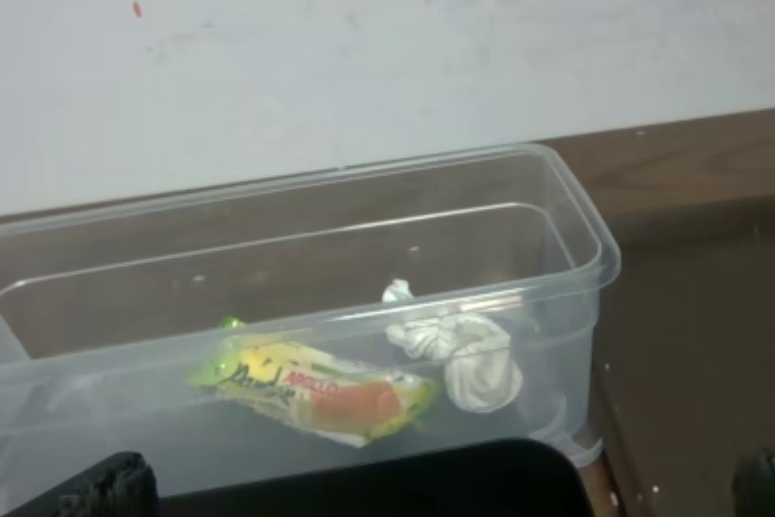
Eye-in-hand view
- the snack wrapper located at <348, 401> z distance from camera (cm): 26.4
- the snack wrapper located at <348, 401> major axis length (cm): 8.9
